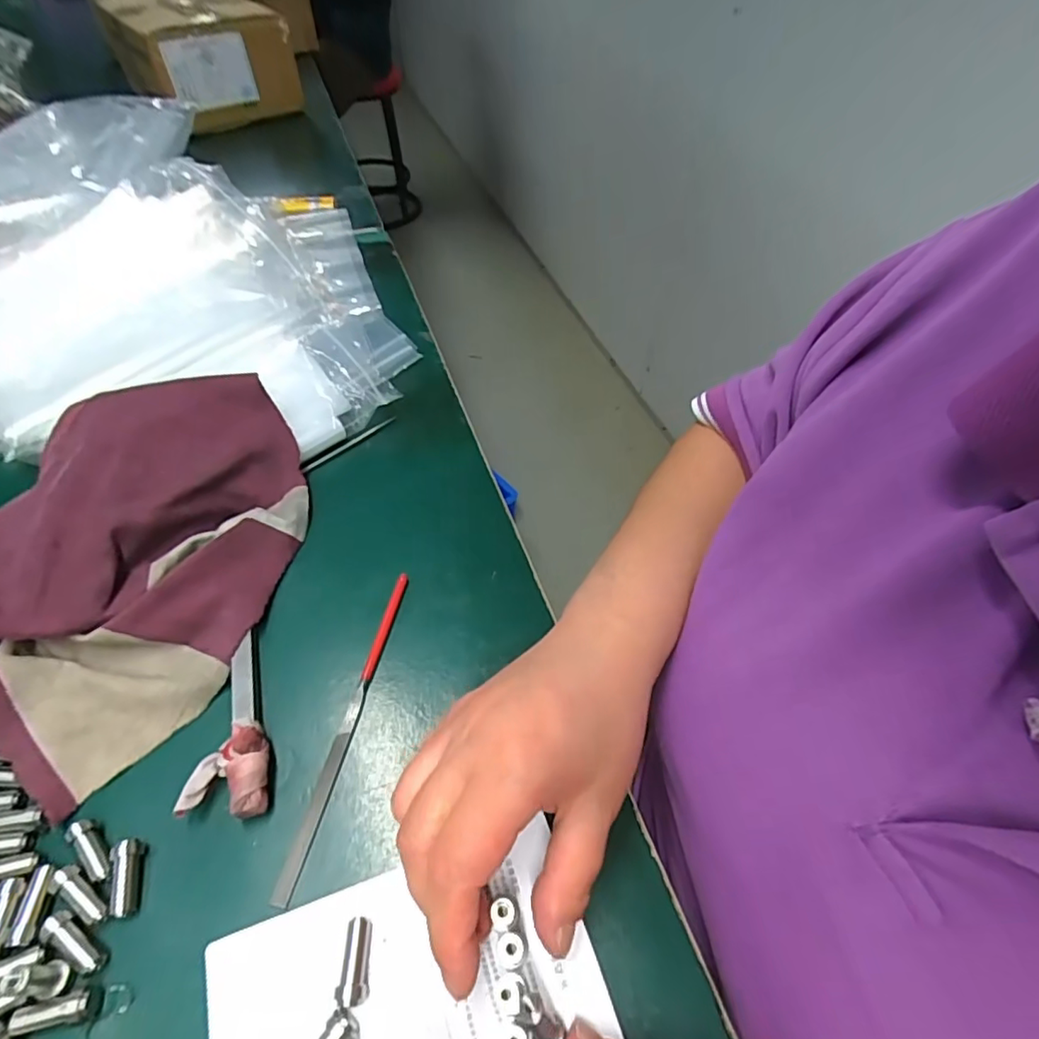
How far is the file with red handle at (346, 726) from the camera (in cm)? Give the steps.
Edge pixels: (405, 576), (277, 909)
Actual span: about 17.5 cm
Apparent span = sqrt((405 - 277)^2 + (909 - 576)^2) = 357 px
Focal length: about 570 px
Distance = focal length * actual span / apparent span = 570 * 17.5 / 357 = 27.9 cm
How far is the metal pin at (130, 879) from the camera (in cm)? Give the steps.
Edge pixels: (128, 838), (125, 919)
Actual span: about 3.3 cm
Apparent span = sqrt((128 - 125)^2 + (919 - 838)^2) = 81 px
Distance = focal length * actual span / apparent span = 570 * 3.3 / 81 = 23.2 cm
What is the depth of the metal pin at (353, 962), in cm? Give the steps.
Edge pixels: (365, 917), (348, 1008)
Actual span: about 3.6 cm
Apparent span = sqrt((365 - 348)^2 + (1008 - 917)^2) = 93 px
Distance = focal length * actual span / apparent span = 570 * 3.6 / 93 = 22.1 cm
